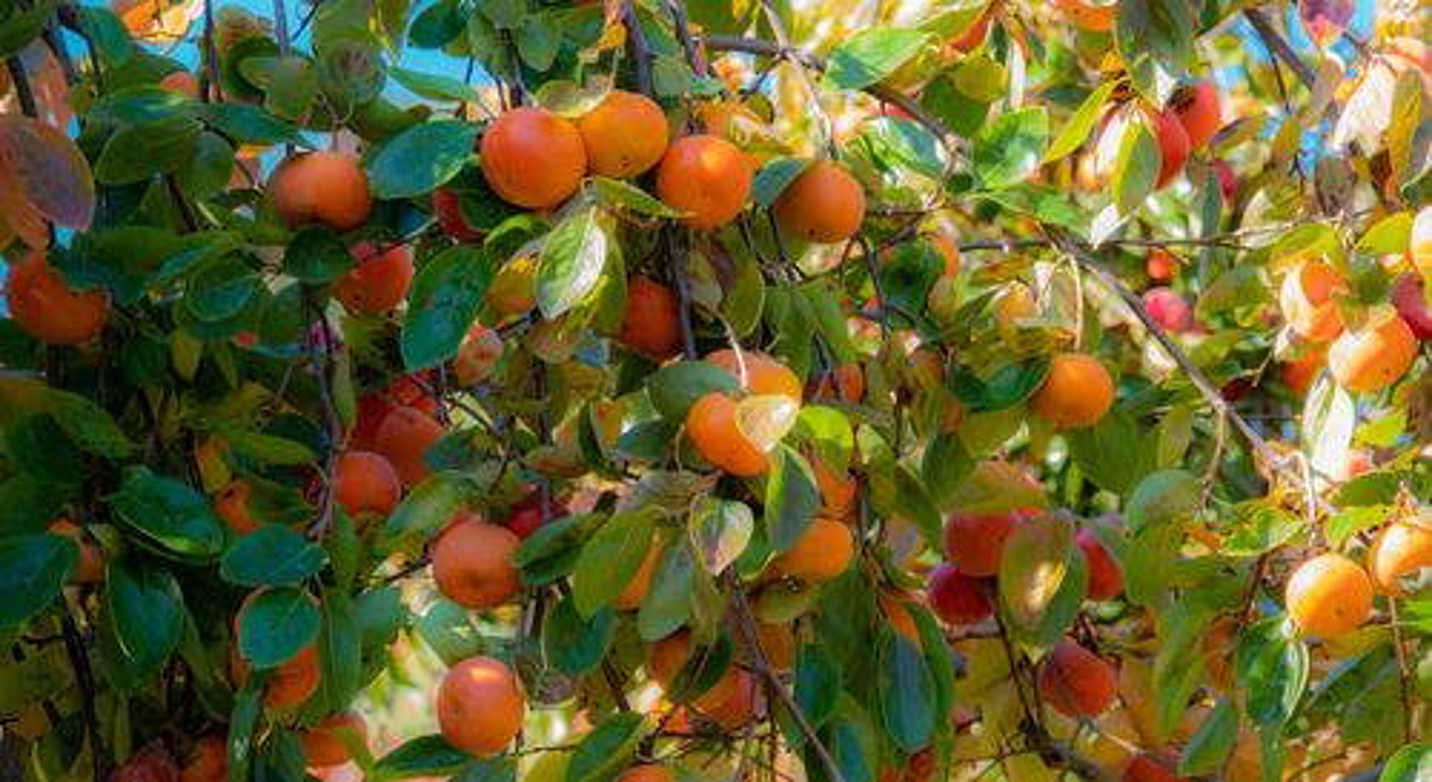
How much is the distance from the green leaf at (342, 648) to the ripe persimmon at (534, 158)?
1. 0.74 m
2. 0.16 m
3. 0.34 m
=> 3.
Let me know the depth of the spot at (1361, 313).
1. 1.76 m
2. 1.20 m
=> 1.
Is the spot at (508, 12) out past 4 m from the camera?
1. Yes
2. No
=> 2.
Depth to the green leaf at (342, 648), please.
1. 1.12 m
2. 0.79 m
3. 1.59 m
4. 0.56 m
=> 3.
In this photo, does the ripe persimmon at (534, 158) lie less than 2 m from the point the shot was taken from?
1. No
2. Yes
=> 2.
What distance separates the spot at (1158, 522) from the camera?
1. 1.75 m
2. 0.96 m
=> 1.
